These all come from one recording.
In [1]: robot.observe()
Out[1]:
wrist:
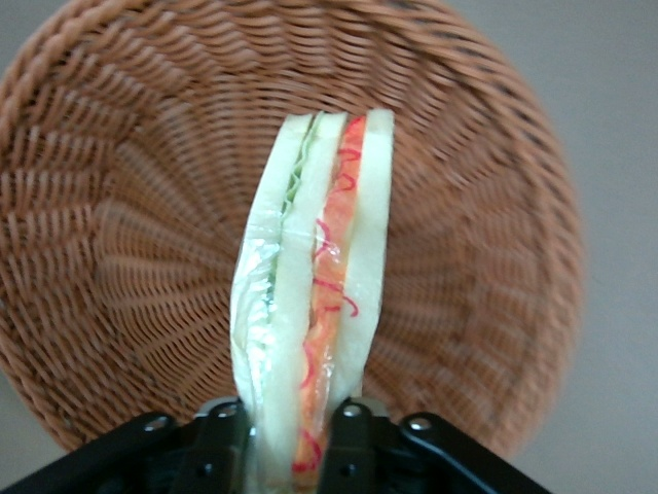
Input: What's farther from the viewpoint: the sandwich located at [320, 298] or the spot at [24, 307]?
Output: I'd go with the spot at [24, 307].
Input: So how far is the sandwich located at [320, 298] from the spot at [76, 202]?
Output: Roughly 17.1 centimetres in a straight line.
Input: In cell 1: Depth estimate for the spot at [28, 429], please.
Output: It's about 28.6 centimetres away.
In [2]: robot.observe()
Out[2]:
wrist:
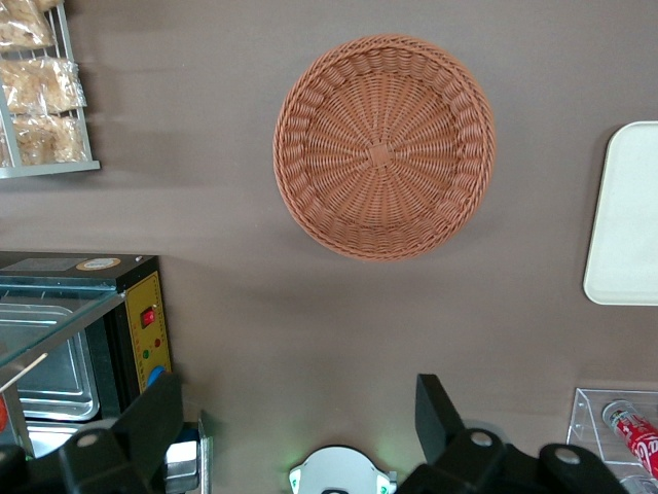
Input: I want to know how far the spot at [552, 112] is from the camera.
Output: The depth is 54.5 centimetres.
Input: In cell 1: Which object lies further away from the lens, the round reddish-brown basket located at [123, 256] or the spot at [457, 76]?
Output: the round reddish-brown basket located at [123, 256]
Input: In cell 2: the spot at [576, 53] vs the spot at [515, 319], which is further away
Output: The spot at [515, 319] is the farther one.
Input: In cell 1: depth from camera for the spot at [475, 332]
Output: I'd estimate 21.9 centimetres.
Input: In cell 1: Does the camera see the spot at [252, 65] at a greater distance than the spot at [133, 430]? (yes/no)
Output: Yes
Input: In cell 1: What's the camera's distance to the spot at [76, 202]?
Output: Roughly 22.1 centimetres from the viewpoint.
